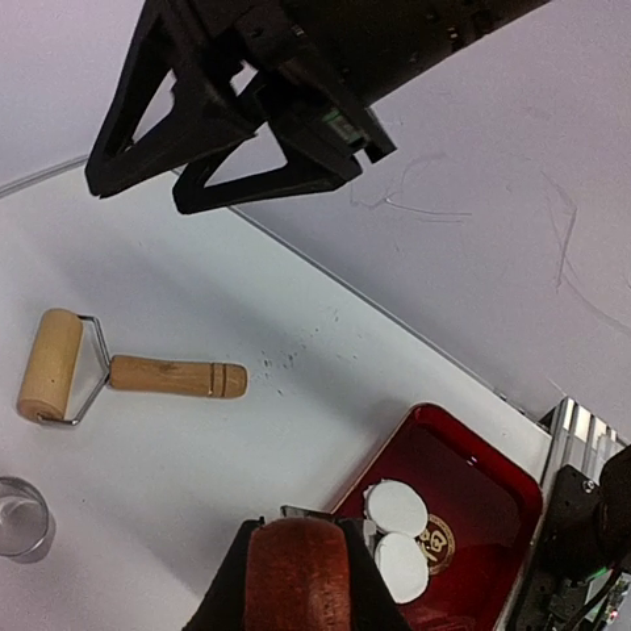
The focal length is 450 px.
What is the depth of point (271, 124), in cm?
13.5
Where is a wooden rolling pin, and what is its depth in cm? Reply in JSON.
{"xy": [46, 384], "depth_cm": 29.6}
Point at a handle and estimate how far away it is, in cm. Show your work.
Position in the image: (132, 373)
Endpoints: (111, 372), (246, 382)
Size in the image = sqrt((246 - 111)^2 + (382 - 372)^2) = 135 px
True size: about 11.2 cm
Distance = focal length * true size / size in the image = 450 * 11.2 / 135 = 37.3 cm
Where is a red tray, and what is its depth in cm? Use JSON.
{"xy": [485, 502], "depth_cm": 36.5}
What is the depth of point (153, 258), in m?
0.473
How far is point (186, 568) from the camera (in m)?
0.270
